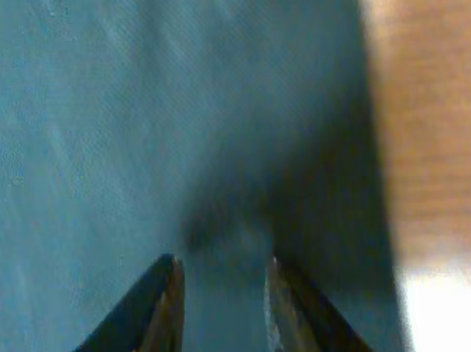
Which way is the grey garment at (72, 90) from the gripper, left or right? Left.
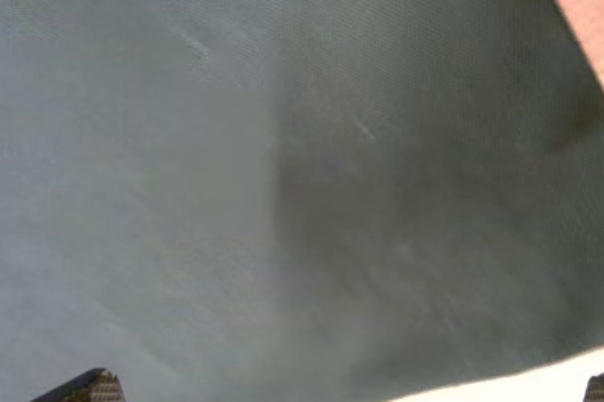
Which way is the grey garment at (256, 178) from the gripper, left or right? Left.
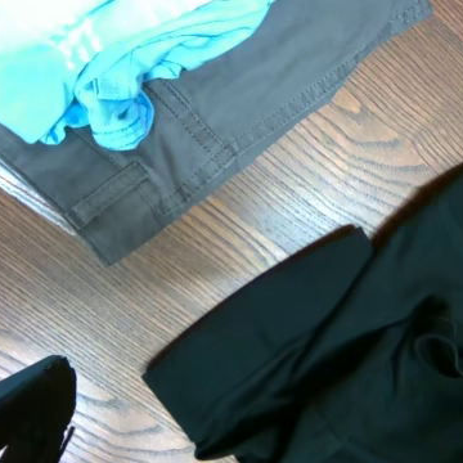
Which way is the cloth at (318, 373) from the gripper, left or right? Right.
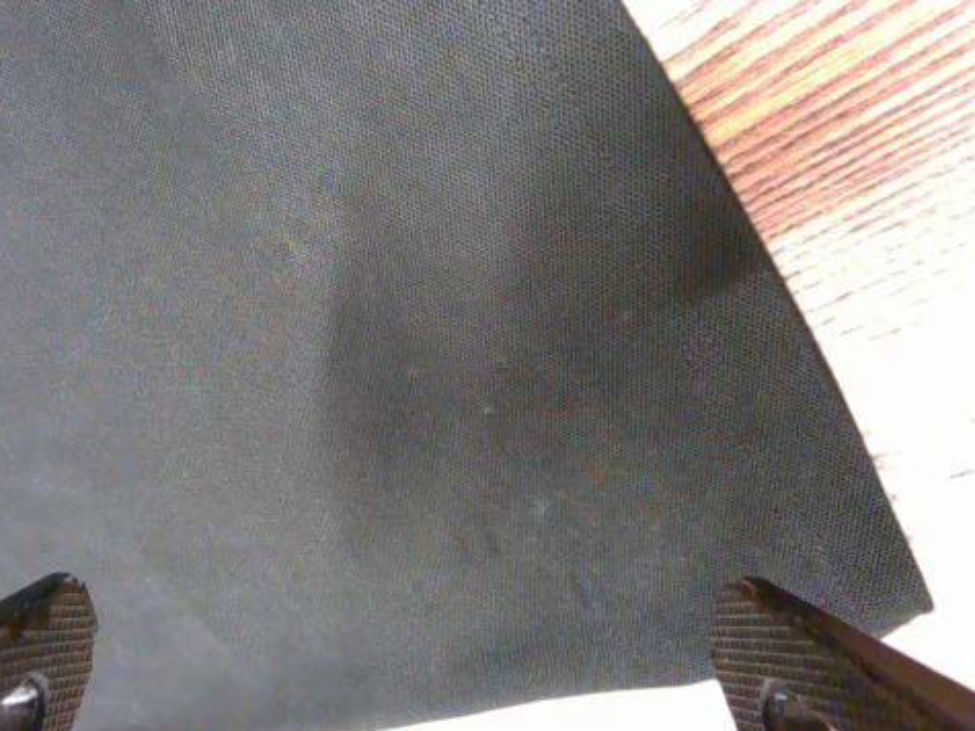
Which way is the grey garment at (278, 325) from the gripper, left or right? Left.
